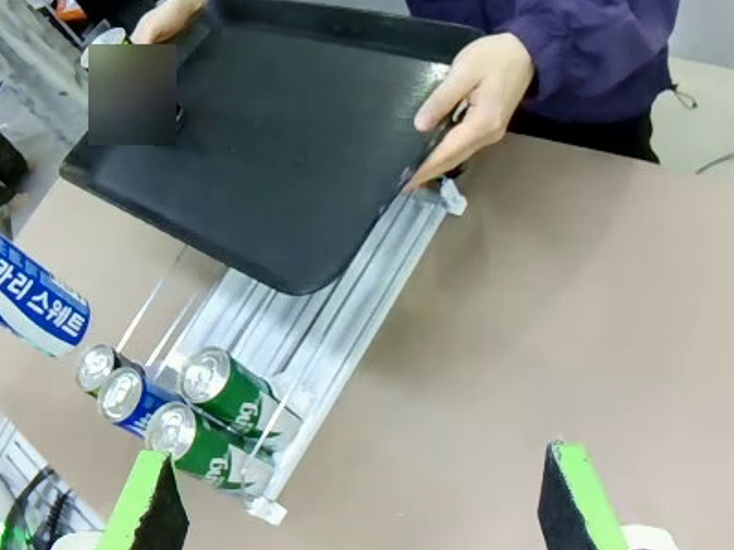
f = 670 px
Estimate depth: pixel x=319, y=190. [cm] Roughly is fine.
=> roughly 55 cm
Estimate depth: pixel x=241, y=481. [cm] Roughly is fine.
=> roughly 56 cm
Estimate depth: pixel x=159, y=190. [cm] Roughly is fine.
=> roughly 63 cm
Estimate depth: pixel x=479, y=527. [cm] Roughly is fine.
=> roughly 52 cm
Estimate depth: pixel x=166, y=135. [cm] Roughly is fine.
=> roughly 65 cm
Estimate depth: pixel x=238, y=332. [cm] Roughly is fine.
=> roughly 72 cm
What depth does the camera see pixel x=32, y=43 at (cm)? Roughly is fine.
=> roughly 192 cm
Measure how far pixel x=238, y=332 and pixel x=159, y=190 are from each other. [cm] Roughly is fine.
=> roughly 18 cm
